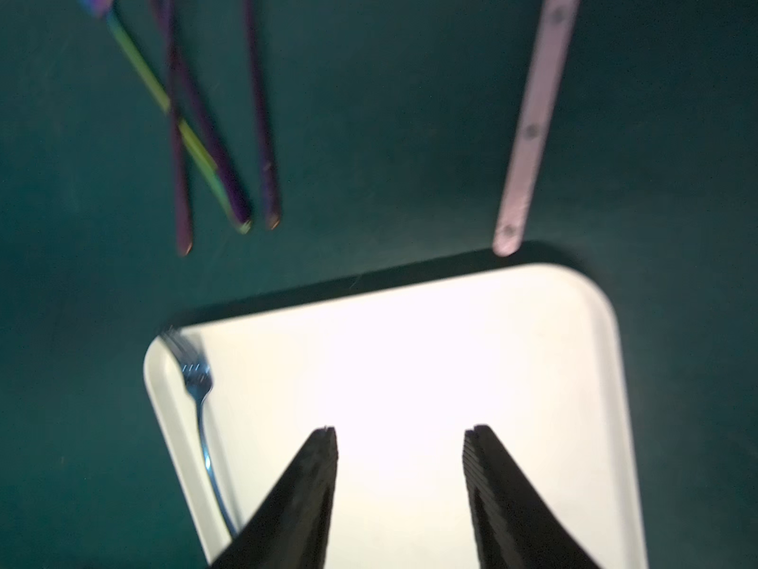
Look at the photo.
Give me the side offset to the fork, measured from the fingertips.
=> 15.2 centimetres to the left
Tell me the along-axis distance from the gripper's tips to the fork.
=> 11.9 centimetres
